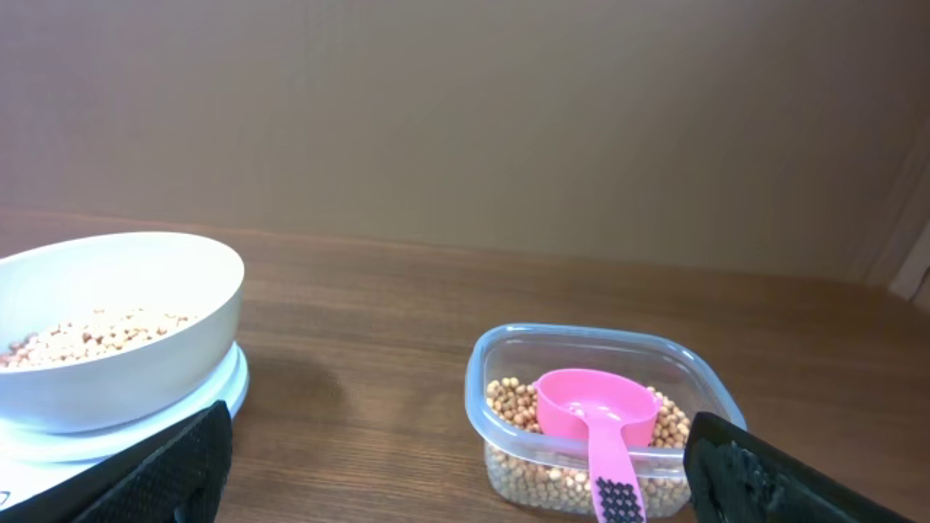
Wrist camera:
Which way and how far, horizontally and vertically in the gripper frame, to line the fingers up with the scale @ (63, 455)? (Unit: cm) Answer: The gripper should go 22.0 cm left and 13.4 cm down.
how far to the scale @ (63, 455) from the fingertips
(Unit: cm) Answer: My estimate: 28.3 cm.
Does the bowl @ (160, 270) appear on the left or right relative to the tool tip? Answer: Left, no doubt.
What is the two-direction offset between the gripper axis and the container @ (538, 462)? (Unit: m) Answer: Shift 0.040 m right and 0.126 m down.
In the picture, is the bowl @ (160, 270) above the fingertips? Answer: Yes.
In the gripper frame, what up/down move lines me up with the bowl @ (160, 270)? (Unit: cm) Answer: The up/down offset of the bowl @ (160, 270) from the tool axis, in the gripper's frame, is 8.7 cm down.
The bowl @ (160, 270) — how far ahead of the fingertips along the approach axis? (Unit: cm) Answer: The bowl @ (160, 270) is 25.4 cm ahead.
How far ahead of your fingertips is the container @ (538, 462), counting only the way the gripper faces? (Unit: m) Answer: 0.107 m or so.
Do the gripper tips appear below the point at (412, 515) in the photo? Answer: No.
